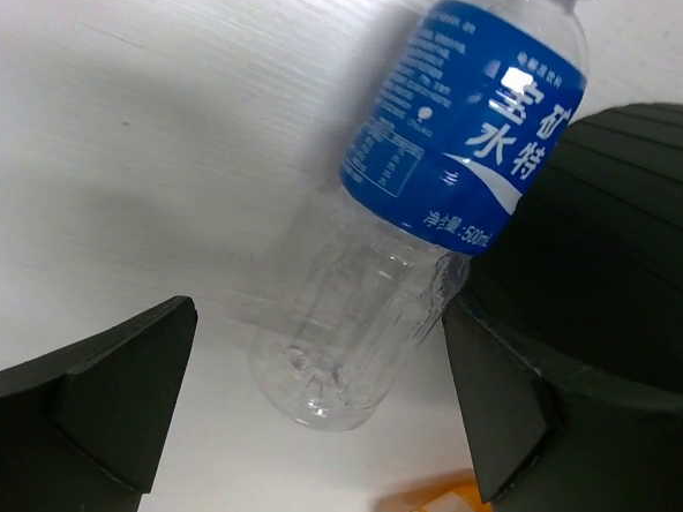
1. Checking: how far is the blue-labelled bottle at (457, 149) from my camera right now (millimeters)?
Its depth is about 140 mm.
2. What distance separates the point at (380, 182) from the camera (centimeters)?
It's roughly 15.1 cm from the lens.
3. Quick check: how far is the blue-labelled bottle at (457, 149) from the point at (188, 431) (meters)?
My estimate is 0.218 m.
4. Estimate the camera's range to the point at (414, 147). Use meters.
I'd estimate 0.144 m.
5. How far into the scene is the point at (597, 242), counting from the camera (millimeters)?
I'd say 159 mm.
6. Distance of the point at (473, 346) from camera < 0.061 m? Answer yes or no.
No.
